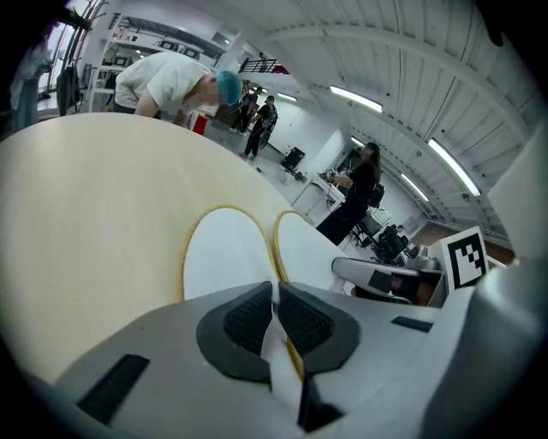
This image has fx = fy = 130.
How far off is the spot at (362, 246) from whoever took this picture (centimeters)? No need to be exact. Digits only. 358
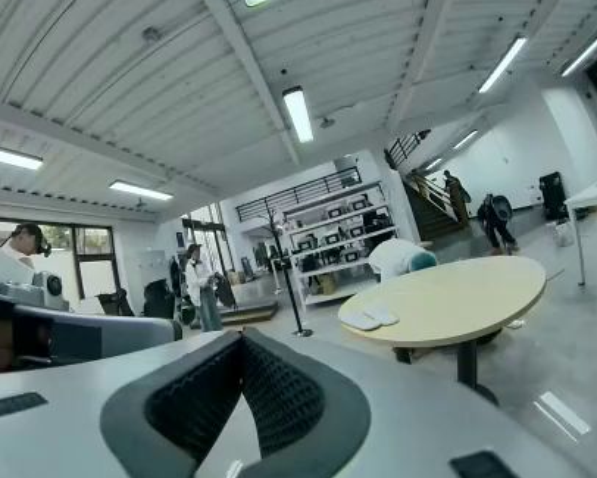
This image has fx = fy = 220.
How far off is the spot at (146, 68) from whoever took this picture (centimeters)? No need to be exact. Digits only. 132
